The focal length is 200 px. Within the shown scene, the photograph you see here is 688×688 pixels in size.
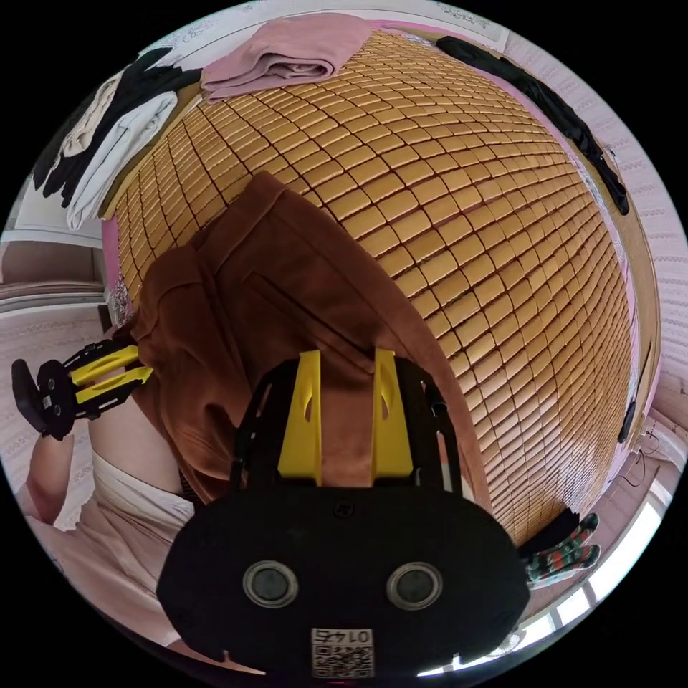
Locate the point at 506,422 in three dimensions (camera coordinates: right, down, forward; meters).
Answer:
(0.182, 0.079, 0.176)

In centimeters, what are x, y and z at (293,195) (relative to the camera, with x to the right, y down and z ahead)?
(-4.0, -11.9, 12.2)

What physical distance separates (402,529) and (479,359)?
17.2 cm

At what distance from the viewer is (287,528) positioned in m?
0.039

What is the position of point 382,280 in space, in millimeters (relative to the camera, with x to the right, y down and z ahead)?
(27, -53, 140)

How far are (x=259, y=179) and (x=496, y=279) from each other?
8.86 inches

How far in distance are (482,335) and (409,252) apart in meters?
0.101

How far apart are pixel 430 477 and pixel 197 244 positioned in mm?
241

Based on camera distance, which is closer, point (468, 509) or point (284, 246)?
point (468, 509)

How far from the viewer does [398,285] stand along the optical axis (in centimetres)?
15.5

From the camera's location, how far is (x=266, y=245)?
0.447 ft

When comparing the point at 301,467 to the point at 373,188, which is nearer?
the point at 301,467

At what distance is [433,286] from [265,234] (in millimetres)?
143

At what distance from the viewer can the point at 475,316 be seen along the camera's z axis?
157mm

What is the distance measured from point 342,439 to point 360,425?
21 millimetres

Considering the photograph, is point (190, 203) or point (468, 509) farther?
point (190, 203)

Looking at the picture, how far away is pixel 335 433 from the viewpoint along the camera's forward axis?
0.165 meters

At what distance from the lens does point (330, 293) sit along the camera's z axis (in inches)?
5.69

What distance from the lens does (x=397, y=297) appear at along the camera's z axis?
0.142m

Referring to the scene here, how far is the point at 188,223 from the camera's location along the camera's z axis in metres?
0.143

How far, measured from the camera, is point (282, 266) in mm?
141
